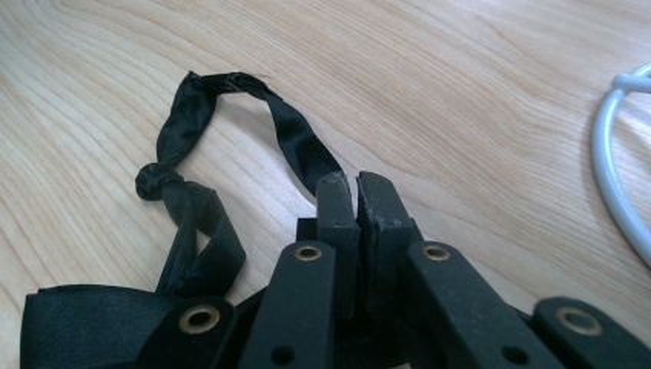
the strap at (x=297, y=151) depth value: 10.9 centimeters
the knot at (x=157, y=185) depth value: 12.0 centimeters
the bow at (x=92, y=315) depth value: 8.1 centimeters
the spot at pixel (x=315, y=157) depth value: 10.8 centimeters
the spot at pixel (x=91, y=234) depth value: 11.7 centimeters
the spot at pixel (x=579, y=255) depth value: 10.2 centimeters
